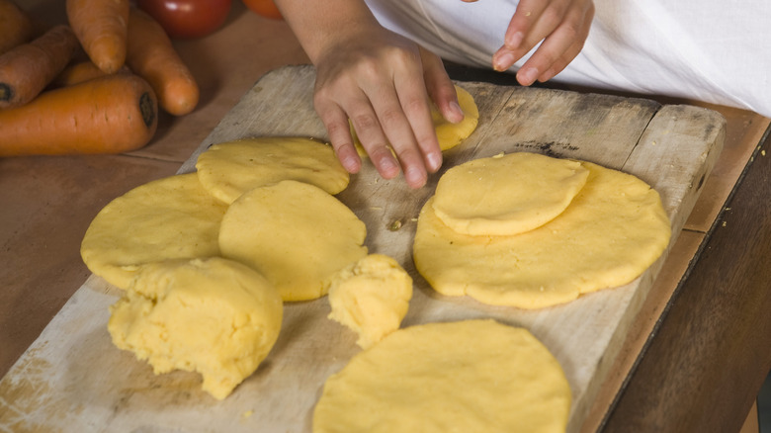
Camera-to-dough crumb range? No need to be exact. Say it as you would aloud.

Ninety centimetres

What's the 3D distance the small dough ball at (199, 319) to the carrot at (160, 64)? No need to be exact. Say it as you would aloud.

Sixty centimetres

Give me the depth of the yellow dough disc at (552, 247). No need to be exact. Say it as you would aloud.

Ninety-six centimetres

